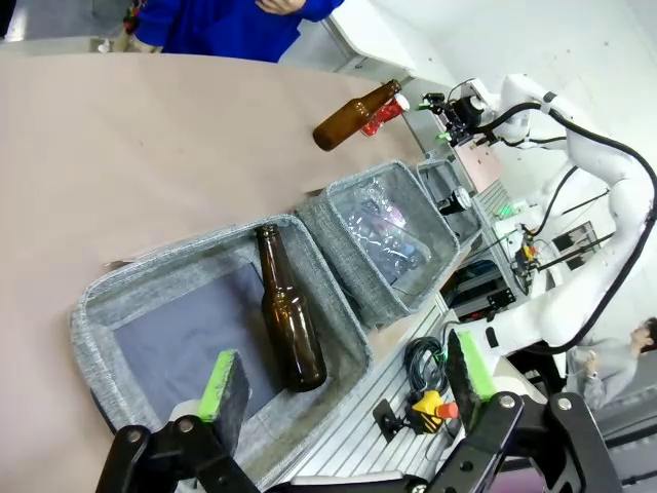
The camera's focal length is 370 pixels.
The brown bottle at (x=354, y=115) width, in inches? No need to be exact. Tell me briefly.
In reality, the brown bottle at (x=354, y=115) is 2 inches wide.
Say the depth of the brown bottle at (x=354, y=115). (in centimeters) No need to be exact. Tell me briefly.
The estimated depth of the brown bottle at (x=354, y=115) from the camera is 63 centimeters.
